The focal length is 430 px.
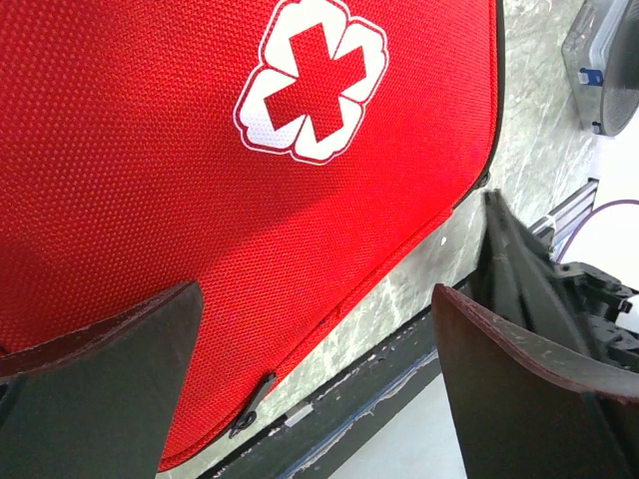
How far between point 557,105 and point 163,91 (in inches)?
21.56

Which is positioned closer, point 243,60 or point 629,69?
point 243,60

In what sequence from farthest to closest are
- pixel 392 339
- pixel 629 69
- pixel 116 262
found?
pixel 629 69, pixel 392 339, pixel 116 262

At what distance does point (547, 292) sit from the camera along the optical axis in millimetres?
254

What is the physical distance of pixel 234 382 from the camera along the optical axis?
6.94 inches

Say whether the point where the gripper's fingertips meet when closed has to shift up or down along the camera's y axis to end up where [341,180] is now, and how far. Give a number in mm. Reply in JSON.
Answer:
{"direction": "up", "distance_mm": 43}

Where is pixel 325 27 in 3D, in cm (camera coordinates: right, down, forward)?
(0.2, -7.0, 14.3)

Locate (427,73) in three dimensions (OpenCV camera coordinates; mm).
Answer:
(48, -73, 189)

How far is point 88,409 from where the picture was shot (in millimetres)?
84

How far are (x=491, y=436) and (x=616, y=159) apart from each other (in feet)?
2.609

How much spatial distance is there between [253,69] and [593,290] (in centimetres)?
30.8

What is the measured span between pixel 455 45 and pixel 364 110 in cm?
6.3

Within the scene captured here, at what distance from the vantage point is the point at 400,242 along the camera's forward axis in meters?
0.235

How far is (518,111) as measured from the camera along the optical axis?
46.2 centimetres

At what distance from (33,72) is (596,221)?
891 millimetres

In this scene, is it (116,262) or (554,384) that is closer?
(554,384)

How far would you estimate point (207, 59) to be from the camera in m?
0.122

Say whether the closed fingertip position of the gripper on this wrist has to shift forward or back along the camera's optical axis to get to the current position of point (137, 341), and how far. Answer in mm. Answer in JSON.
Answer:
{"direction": "back", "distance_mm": 46}

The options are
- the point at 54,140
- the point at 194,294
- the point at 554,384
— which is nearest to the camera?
the point at 554,384

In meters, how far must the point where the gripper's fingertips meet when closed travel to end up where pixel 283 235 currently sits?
0.029

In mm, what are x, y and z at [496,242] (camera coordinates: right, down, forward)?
(112, 2, 267)

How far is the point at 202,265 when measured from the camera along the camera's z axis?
14.4 centimetres

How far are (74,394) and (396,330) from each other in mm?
395

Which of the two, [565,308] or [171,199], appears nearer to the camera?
[171,199]

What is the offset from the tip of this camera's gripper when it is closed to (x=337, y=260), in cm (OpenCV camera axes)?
(1.1, -0.9, 4.8)

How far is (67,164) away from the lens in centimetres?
10.7

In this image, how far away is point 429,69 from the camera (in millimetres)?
188
